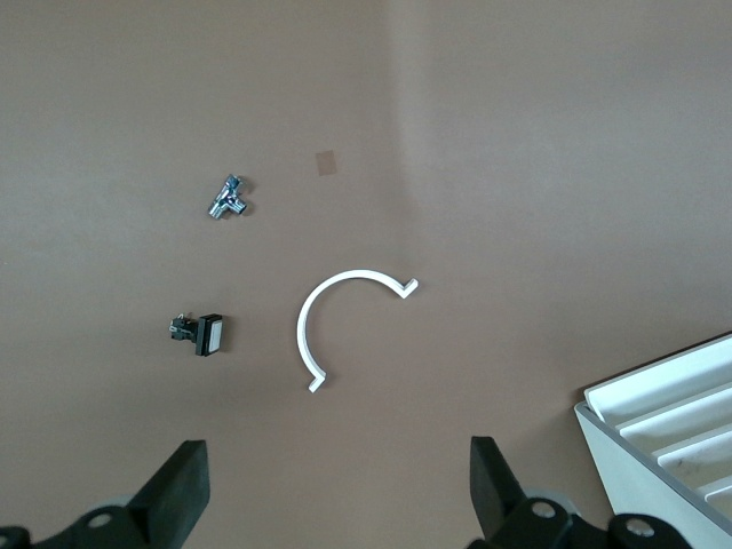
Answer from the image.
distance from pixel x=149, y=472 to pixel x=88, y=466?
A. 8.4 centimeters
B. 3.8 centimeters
A

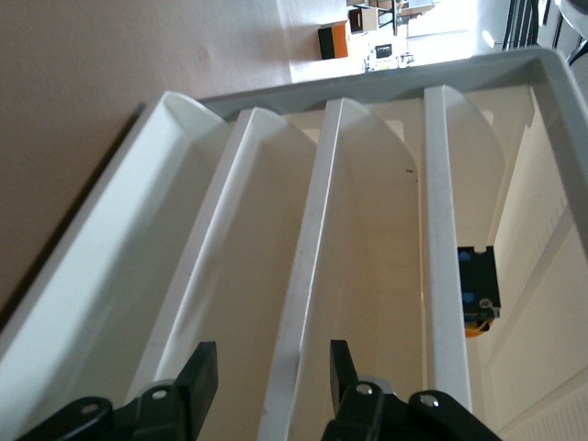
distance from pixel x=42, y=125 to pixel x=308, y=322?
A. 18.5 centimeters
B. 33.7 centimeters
A

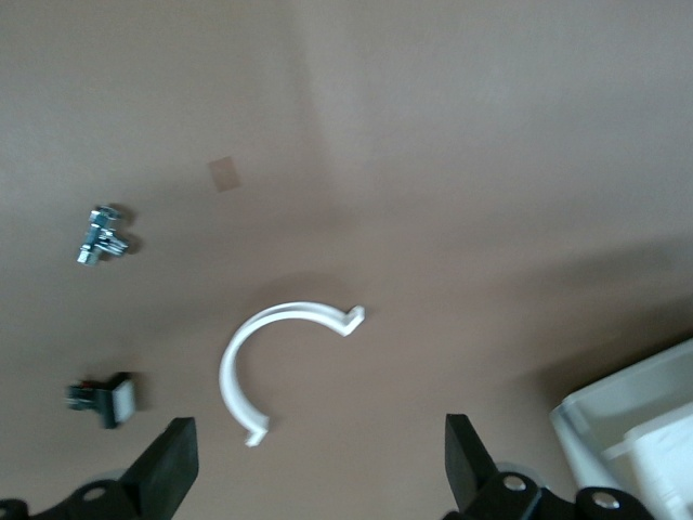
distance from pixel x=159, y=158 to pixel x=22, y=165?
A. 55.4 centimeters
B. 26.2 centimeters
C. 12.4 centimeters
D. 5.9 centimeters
C

